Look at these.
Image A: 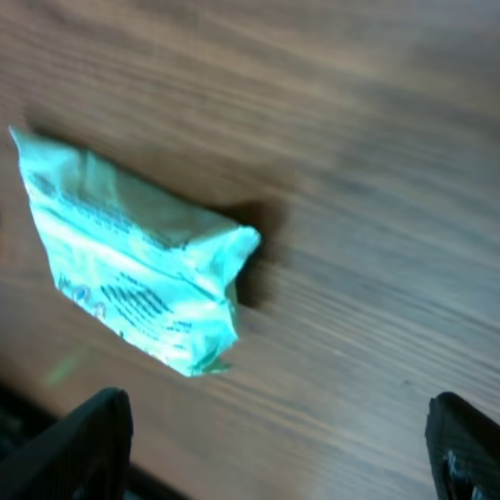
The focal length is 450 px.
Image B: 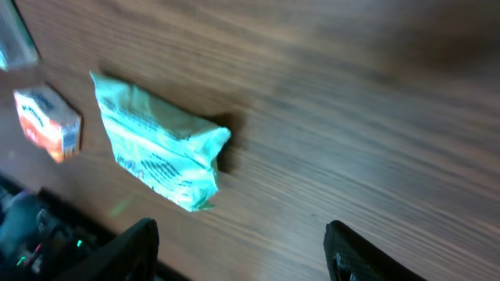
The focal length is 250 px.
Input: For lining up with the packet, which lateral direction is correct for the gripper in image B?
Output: Left.
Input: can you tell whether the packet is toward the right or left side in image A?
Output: Left.
